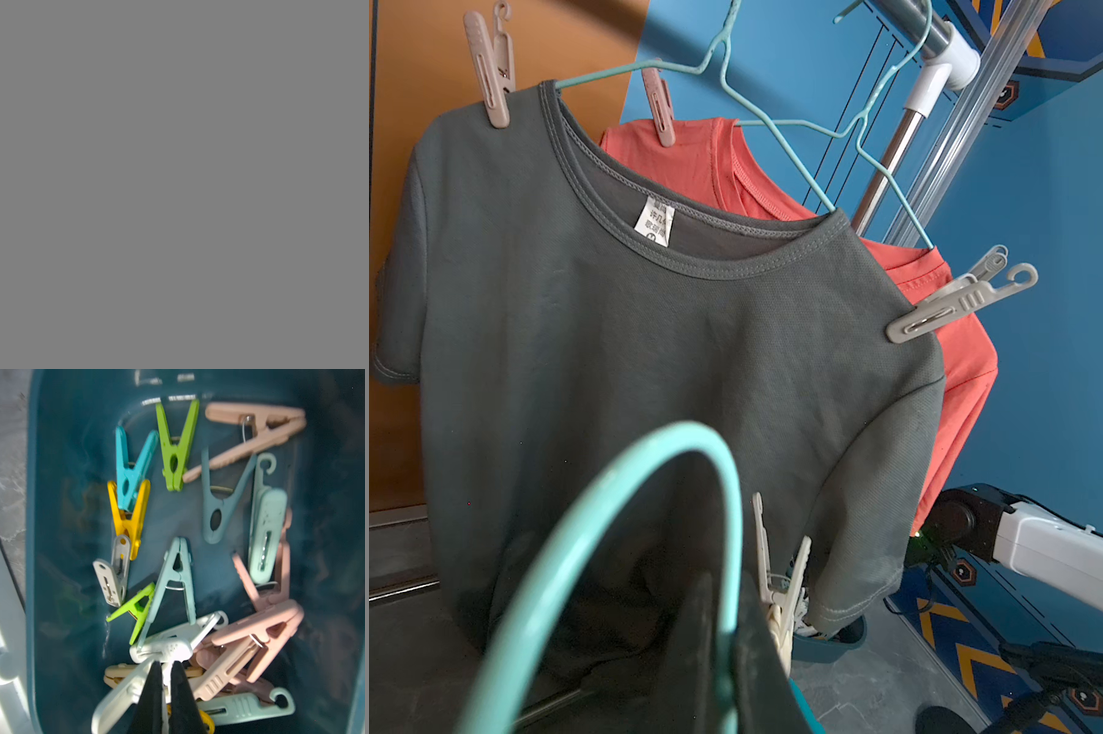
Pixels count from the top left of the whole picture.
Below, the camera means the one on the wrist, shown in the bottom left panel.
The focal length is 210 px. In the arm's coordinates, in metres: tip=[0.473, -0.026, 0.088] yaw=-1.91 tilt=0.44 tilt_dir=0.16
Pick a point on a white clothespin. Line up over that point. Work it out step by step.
White clothespin: pixel (119, 698)
Going straight down, the gripper lands at: (185, 623)
Offset right in the image ~ -0.033 m
Offset up in the image ~ -0.030 m
Image right, in the arm's axes = (cos(yaw), sin(yaw)) = (cos(-1.91), sin(-1.91)) = (-0.333, -0.943)
Image up, in the arm's axes = (-sin(yaw), cos(yaw)) = (0.943, -0.333)
Move = offset right * image right + offset up * image up = -0.033 * (-0.333, -0.943) + (-0.030) * (0.943, -0.333) = (-0.017, 0.041) m
New position = tip + move = (0.473, -0.026) + (-0.017, 0.041) = (0.456, 0.015) m
Length of the move = sqrt((-0.017)**2 + 0.041**2) = 0.044 m
Lined up to begin with (within 0.02 m)? 0.044 >= 0.02, so no
